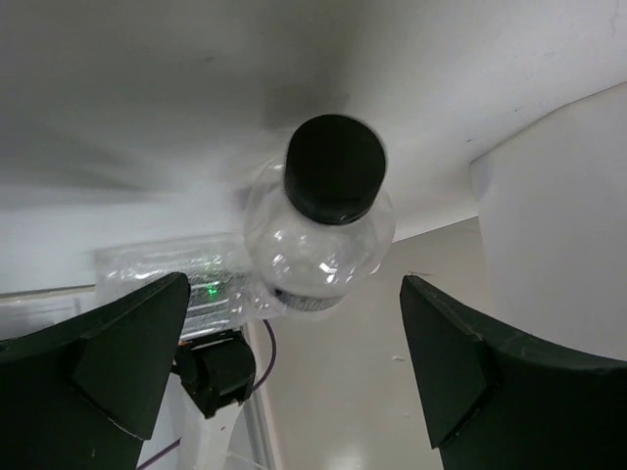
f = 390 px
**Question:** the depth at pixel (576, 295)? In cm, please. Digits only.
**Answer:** 16

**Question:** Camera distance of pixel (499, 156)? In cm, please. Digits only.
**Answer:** 20

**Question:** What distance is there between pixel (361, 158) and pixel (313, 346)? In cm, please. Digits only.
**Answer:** 69

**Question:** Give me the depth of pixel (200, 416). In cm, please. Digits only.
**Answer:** 45

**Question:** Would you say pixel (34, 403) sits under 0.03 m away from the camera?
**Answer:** No

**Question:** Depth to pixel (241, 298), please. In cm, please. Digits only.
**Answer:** 27

